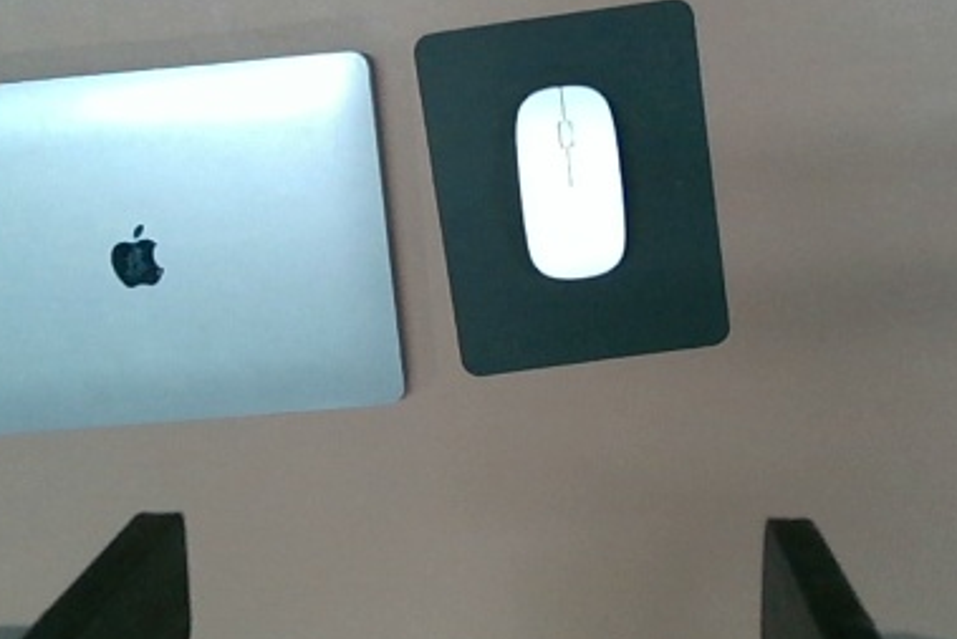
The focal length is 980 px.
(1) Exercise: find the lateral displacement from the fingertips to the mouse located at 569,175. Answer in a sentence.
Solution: Laterally, the mouse located at 569,175 lies away from the gripper tips by 2.9 cm right.
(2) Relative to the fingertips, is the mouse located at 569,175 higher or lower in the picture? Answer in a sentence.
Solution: The mouse located at 569,175 is higher in the picture.
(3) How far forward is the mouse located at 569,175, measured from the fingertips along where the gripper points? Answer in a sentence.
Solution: Along the gripper's pointing direction, the mouse located at 569,175 lies ahead of the fingertips by 40.6 cm.
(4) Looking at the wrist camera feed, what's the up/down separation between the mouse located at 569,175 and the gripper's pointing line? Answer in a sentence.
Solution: Viewed through the wrist-mounted camera, the mouse located at 569,175 is displaced vertically from the gripper's boresight by 4.0 cm up.
